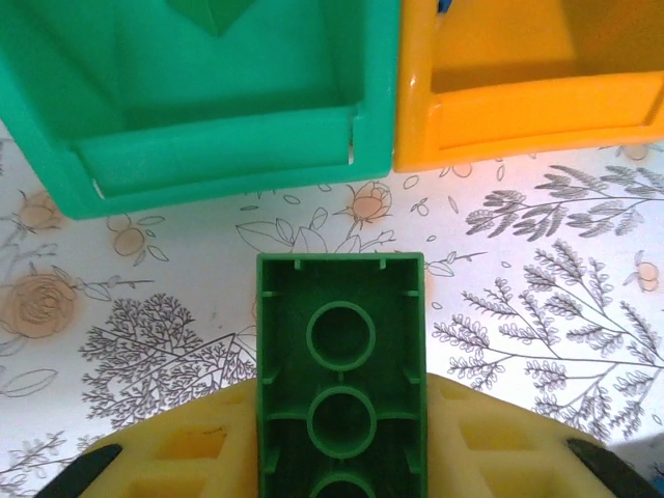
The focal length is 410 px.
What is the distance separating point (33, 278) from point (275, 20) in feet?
0.52

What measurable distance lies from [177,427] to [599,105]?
0.17 m

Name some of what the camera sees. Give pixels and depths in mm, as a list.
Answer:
- green bin [208,104]: 182 mm
- green brick [340,384]: 82 mm

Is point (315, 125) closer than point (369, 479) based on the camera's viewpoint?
No

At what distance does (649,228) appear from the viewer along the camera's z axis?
0.627 feet

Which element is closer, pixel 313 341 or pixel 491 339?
pixel 313 341

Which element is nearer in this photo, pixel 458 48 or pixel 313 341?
pixel 313 341

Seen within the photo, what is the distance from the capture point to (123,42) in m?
0.18

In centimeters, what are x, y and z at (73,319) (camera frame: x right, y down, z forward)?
(-10.8, 2.9, 16.5)

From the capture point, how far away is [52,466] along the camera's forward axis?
154 mm

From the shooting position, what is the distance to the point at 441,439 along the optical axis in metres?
0.07

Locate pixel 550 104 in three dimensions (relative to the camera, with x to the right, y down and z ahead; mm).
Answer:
(80, -54, 149)

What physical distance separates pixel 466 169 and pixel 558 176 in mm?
46

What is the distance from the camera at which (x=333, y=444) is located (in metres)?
0.08

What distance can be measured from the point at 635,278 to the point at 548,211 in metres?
0.05

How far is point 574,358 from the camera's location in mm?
178

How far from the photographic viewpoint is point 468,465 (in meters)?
0.06

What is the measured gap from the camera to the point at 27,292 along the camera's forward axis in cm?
16.5
